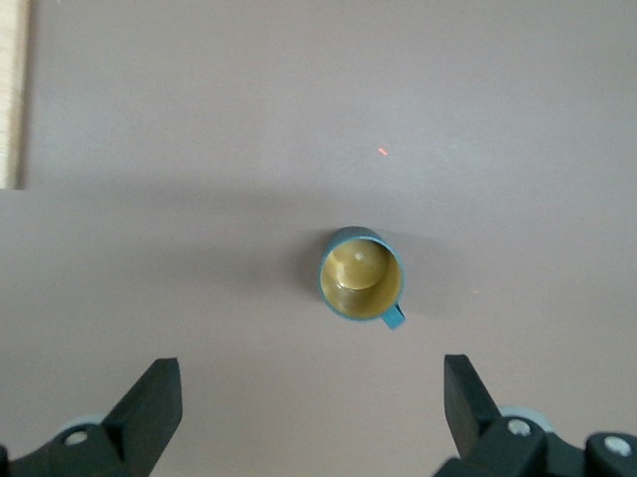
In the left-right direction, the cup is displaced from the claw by 0.04 m right.
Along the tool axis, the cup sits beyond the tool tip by 0.34 m.
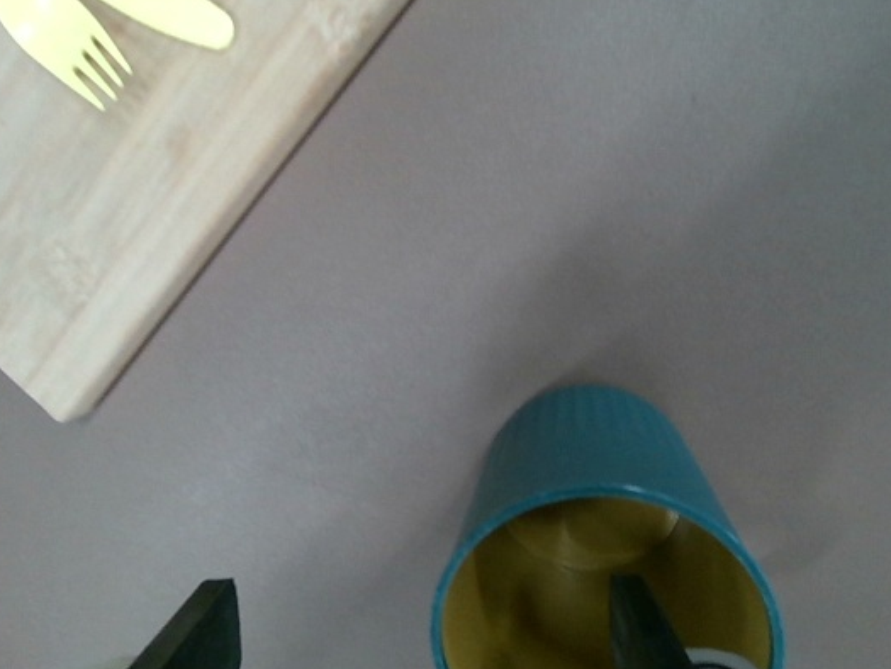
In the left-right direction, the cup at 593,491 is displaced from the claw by 0.04 m right.
